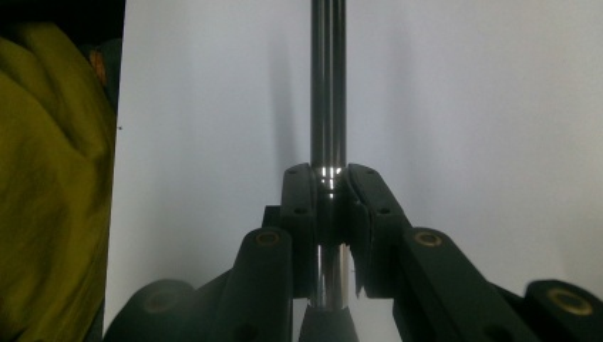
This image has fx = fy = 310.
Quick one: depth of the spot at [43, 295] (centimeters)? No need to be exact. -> 23 cm
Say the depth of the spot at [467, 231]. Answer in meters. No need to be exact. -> 0.17 m
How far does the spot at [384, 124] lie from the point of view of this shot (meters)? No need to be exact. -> 0.18 m
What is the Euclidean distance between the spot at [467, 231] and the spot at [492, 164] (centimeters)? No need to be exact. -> 4 cm
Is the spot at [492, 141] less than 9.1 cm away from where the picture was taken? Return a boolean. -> false
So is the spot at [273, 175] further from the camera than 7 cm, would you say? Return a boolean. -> true
